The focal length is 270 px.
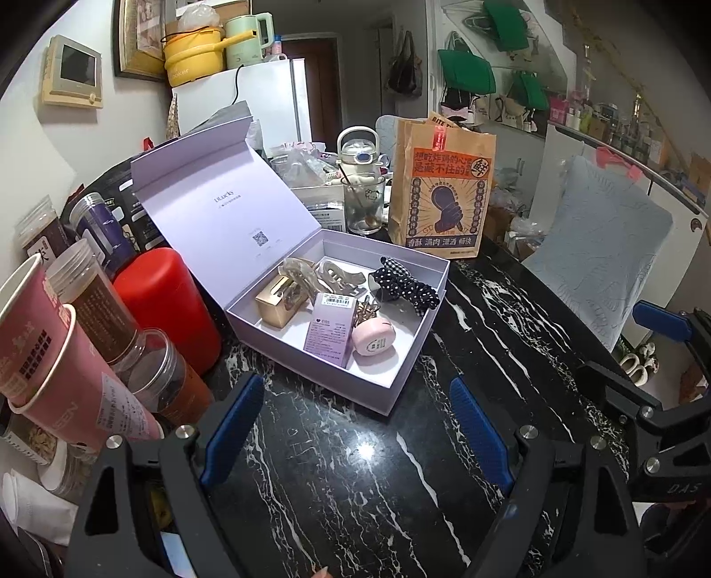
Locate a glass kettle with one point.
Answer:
(360, 178)

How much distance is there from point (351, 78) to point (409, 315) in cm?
372.1

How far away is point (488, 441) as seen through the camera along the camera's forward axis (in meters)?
0.073

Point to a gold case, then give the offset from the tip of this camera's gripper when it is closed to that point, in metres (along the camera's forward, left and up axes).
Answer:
(278, 305), offset (0.212, 0.097, 0.029)

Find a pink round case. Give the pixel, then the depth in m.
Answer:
[373,340], 0.301 m

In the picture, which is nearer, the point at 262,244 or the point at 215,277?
the point at 215,277

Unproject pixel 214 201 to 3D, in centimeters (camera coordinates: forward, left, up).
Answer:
(34.1, 20.3, 14.5)

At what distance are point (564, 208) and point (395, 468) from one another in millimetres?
956

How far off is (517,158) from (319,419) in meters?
2.437

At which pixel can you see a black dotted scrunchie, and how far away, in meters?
(405, 287), 0.329 meters

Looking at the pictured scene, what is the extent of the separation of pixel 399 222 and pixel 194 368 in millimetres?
391

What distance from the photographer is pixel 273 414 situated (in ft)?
0.911

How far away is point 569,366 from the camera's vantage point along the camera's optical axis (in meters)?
0.289

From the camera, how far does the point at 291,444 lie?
252 millimetres

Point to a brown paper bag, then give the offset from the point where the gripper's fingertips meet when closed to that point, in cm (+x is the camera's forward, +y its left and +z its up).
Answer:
[442, 191], offset (25.6, -13.8, 20.5)

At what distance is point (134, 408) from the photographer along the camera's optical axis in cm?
14.3

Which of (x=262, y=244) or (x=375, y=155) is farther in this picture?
(x=375, y=155)

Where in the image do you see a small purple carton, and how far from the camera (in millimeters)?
[329, 329], 314 millimeters

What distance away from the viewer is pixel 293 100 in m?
0.820

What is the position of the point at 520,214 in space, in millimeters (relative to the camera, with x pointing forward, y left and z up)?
(1659, -1212, 629)

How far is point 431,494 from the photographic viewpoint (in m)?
0.206

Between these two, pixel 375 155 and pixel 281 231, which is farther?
pixel 375 155

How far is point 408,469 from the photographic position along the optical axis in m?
0.228
